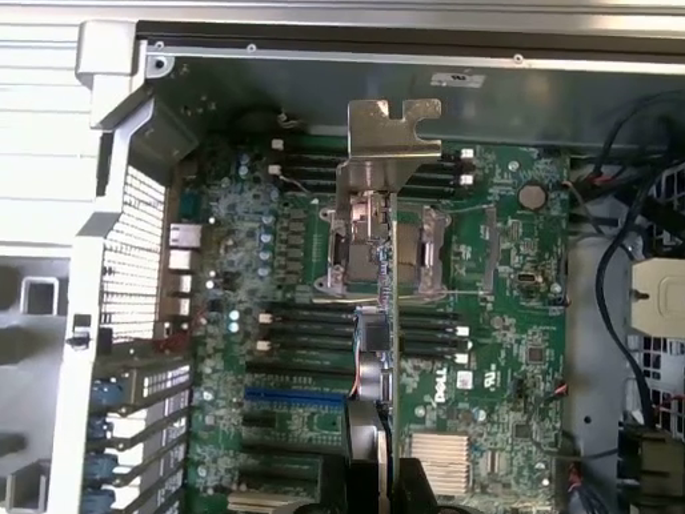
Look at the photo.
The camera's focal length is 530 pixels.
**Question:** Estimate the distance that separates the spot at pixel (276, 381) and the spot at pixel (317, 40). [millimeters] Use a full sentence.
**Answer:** The straight-line distance between the spot at pixel (276, 381) and the spot at pixel (317, 40) is 250mm.

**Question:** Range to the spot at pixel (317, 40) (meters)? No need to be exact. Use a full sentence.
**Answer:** The distance from the camera to the spot at pixel (317, 40) is 0.27m.

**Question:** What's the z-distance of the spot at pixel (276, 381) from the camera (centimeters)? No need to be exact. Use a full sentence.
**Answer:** The distance from the camera to the spot at pixel (276, 381) is 40cm.

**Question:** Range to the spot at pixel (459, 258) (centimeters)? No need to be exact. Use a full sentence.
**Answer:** In camera coordinates, the spot at pixel (459, 258) has a depth of 41cm.

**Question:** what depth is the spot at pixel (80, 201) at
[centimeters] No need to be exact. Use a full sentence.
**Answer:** Seen from the camera, the spot at pixel (80, 201) lies at a depth of 45cm.

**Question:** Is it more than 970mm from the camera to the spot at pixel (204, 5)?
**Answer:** no

